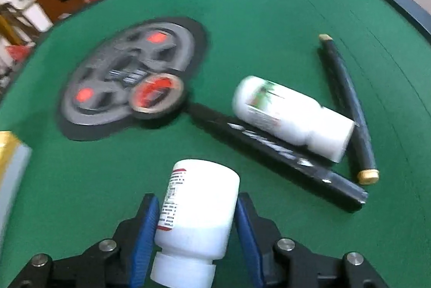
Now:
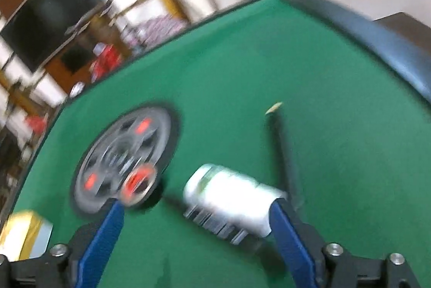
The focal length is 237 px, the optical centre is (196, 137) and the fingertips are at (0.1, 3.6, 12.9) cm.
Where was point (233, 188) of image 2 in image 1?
[299, 104]
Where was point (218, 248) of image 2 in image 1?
[272, 174]
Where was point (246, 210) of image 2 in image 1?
[318, 129]
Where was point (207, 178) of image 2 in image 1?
[265, 87]
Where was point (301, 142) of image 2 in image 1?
[354, 75]
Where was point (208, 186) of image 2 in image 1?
[266, 96]
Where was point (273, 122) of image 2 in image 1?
[324, 49]
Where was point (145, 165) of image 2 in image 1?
[163, 75]
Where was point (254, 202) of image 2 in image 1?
[325, 121]
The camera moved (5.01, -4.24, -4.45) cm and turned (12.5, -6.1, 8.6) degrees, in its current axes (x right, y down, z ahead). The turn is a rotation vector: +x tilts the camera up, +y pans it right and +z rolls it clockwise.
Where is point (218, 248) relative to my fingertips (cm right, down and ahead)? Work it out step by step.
In image 1: (272, 174)
Lens distortion: noticeable, but triangulation still works here
Without the rotation = (272, 174) rotated by (-12.5, 6.1, -8.6) degrees = (316, 217)
Parallax in x = 316 - 218 = 98 px
Pixels from centre = 316 - 196 = 120 px
Depth = (focal length × move right - pixels from centre × move ahead) / parallax = (237 × 5.01 - 120 × (-4.45)) / 98 = (1187.37 - (-534)) / 98 = 1721.37 / 98 = 17.6 cm
Right of the camera ≈ 1.8 cm
Down from the camera ≈ 9.0 cm
Offset = (right, down, depth) - fingertips = (1.8, 9.0, 17.6) - (0.1, 3.6, 12.9) = (1.7, 5.4, 4.7) cm
Between the fingers? no
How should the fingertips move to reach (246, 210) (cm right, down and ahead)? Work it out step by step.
In image 1: (318, 129)
Lens distortion: noticeable, but triangulation still works here
Without the rotation = (318, 129) rotated by (-12.5, 6.1, -8.6) degrees = (354, 161)
Parallax in x = 354 - 246 = 108 px
Pixels from centre = 354 - 196 = 158 px
Depth = (focal length × move right - pixels from centre × move ahead) / parallax = (237 × 5.01 - 158 × (-4.45)) / 108 = (1187.37 - (-703.1)) / 108 = 1890.47 / 108 = 17.5 cm
Right of the camera ≈ 3.9 cm
Down from the camera ≈ 5.7 cm
Offset = (right, down, depth) - fingertips = (3.9, 5.7, 17.5) - (0.1, 3.6, 12.9) = (3.8, 2.1, 4.6) cm
Between the fingers? no
